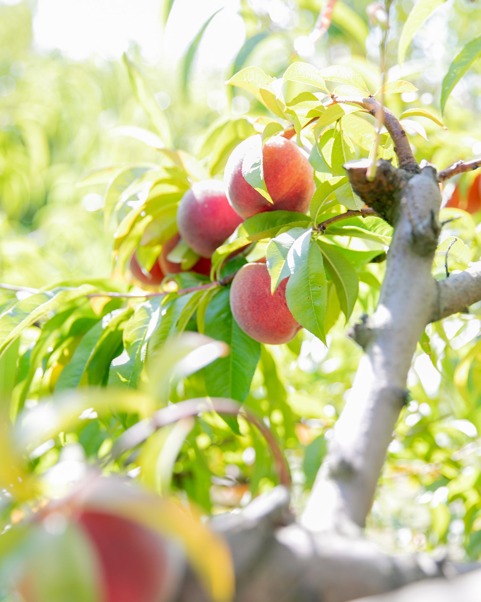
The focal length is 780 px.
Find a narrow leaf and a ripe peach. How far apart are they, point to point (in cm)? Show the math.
Narrow leaf: at (239, 354), depth ≈ 64.1 cm
Ripe peach: at (276, 178), depth ≈ 61.6 cm
Difference in the image plane ≈ 14.4 cm
Depth difference = 64.1 − 61.6 = 2.5 cm
Total distance = √(difference in the image plane² + depth difference²) = √(14.4² + 2.5²) = 14.6 cm
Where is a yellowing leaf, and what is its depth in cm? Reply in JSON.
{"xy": [423, 114], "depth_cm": 58.3}
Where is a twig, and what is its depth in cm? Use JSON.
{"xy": [390, 127], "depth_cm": 53.3}
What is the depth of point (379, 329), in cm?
43.7
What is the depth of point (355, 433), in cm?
40.4
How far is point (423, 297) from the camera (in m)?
0.452
